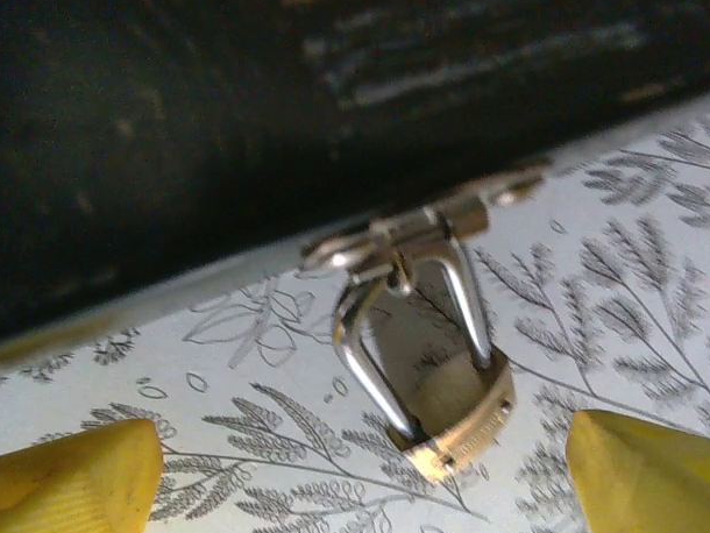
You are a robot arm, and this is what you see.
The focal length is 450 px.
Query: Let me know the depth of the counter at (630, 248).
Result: Maybe 128 mm.
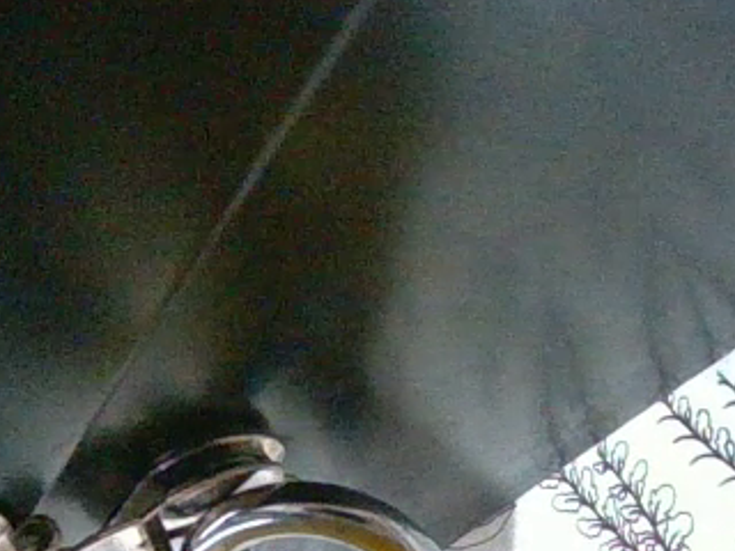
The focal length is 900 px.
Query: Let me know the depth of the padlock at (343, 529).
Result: Maybe 79 mm.
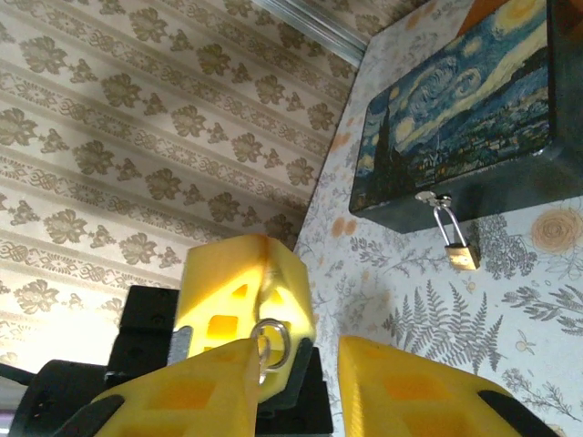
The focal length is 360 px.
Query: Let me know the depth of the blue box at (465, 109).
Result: Maybe 330 mm.
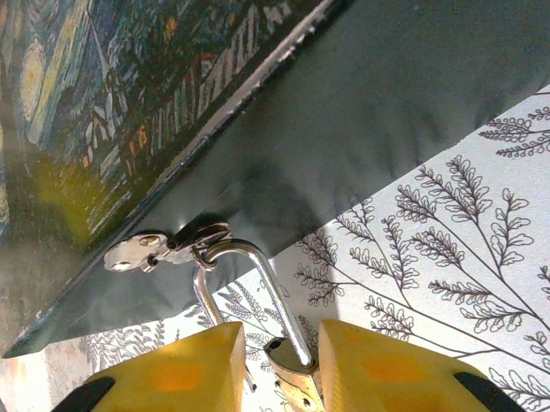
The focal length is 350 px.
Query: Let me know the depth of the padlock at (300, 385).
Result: Maybe 126 mm.
